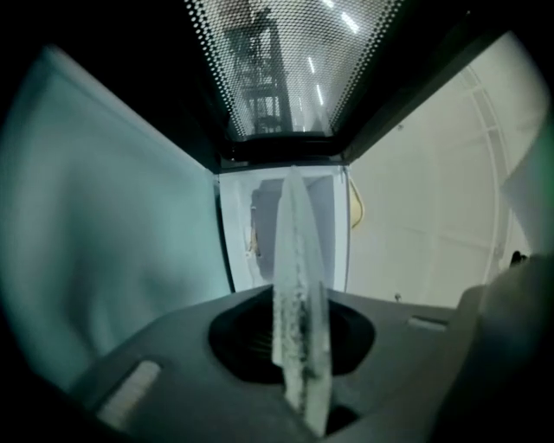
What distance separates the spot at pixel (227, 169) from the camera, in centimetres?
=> It's 18.7 cm away.
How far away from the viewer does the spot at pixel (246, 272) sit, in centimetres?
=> I'd say 23.7 cm.
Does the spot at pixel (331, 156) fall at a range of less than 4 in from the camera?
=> no
